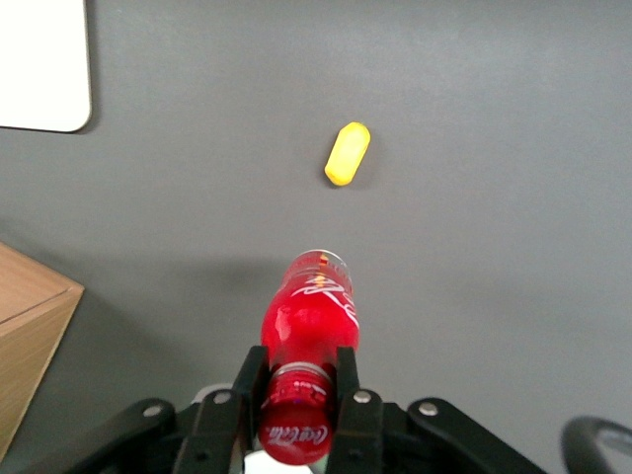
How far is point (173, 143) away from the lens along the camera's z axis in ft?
1.721

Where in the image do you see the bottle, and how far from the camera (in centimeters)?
(308, 321), 17.5 centimeters

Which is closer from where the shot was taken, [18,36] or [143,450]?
[143,450]

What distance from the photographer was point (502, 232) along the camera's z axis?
1.802 ft

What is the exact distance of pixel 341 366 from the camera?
130mm

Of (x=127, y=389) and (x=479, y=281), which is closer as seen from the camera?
(x=479, y=281)

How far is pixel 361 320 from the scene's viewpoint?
22.94 inches

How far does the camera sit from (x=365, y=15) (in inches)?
19.11

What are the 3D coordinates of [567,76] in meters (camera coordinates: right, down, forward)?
(0.328, -0.214, 0.501)

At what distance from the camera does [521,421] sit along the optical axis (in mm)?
623

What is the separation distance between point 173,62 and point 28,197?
0.289 metres

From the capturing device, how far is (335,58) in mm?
498

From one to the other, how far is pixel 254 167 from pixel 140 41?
21.7 centimetres

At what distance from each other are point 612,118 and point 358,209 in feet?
1.199

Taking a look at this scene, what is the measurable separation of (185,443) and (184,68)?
20.48 inches

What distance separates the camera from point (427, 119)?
514mm

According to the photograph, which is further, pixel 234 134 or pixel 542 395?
pixel 542 395

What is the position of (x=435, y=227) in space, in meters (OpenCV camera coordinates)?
(0.166, -0.014, 0.548)
